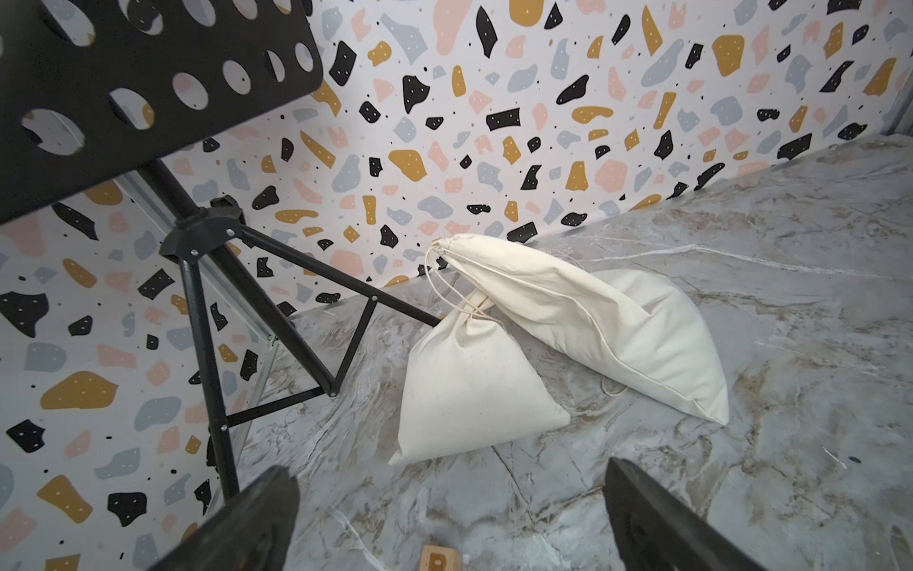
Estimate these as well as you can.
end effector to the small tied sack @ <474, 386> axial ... 165 mm
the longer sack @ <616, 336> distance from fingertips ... 238 mm
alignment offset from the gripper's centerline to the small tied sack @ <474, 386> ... 21 mm right, then 114 mm down
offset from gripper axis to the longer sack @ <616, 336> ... 147 mm right, then 69 mm down
